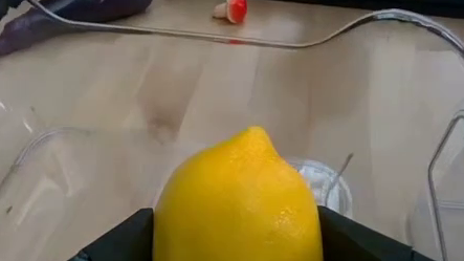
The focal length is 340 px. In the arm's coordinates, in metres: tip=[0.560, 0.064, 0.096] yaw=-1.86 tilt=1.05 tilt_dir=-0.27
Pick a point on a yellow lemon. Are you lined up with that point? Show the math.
Yellow lemon: at (240, 241)
Spot straight below the gripper: (228, 227)
Error right in the picture ≈ 0.001 m
Error up in the picture ≈ -0.017 m
Picture right, in the arm's axes = (cos(yaw), sin(yaw)) = (cos(-1.86), sin(-1.86)) = (-0.285, -0.958)
Picture up, in the arm's axes = (-sin(yaw), cos(yaw)) = (0.958, -0.285)
Move = error right × picture right + error up × picture up = 0.001 × (-0.285, -0.958) + (-0.017) × (0.958, -0.285) = (-0.017, 0.004) m
Target = tip + move = (0.560, 0.064) + (-0.017, 0.004) = (0.543, 0.068) m
Distance to move = √((-0.017)² + 0.004²) = 0.017 m
Lined up (within 0.02 m)? 0.017 < 0.02, so yes
